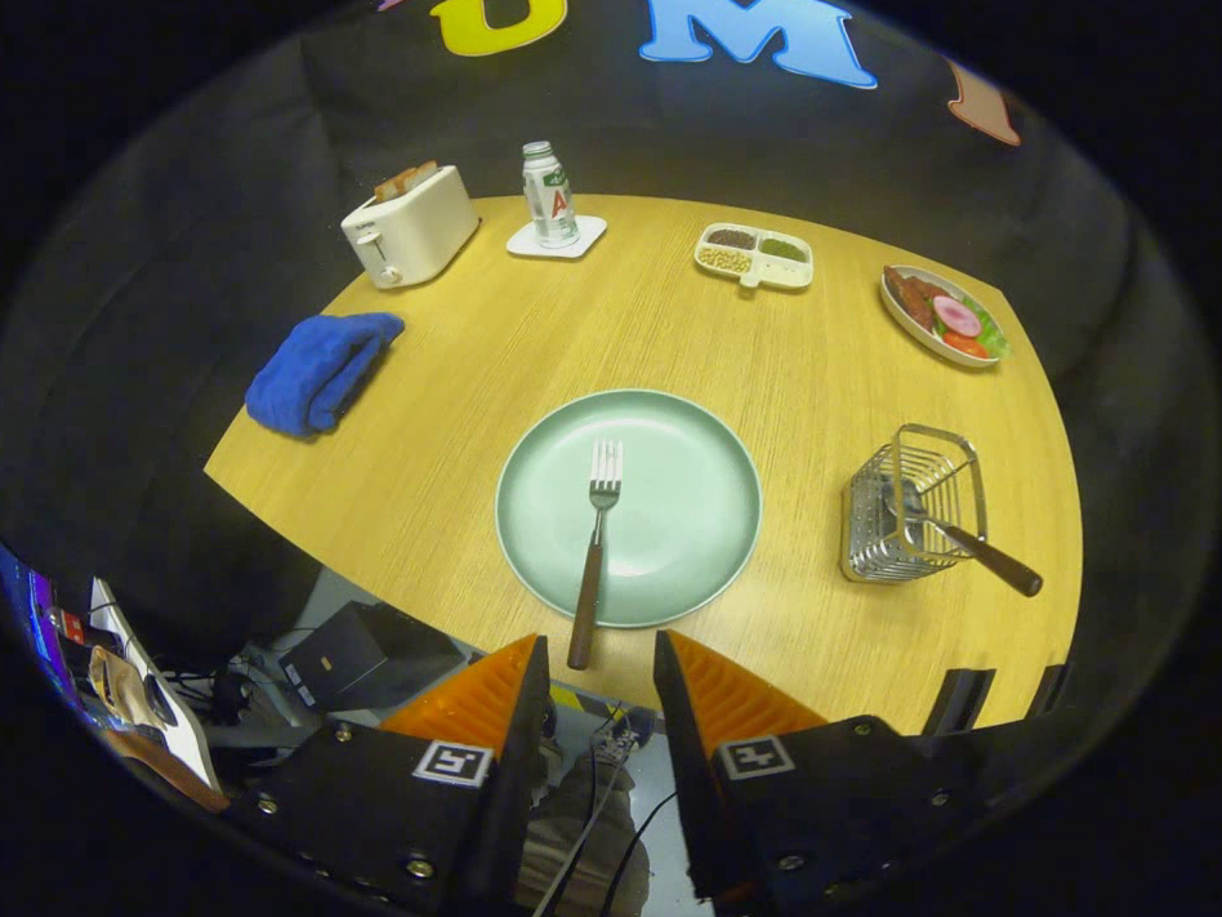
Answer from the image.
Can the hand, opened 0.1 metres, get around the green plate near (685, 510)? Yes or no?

No

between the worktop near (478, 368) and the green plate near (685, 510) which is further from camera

worktop

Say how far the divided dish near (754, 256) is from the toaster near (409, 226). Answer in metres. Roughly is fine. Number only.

0.48

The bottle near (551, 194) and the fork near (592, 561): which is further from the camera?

bottle

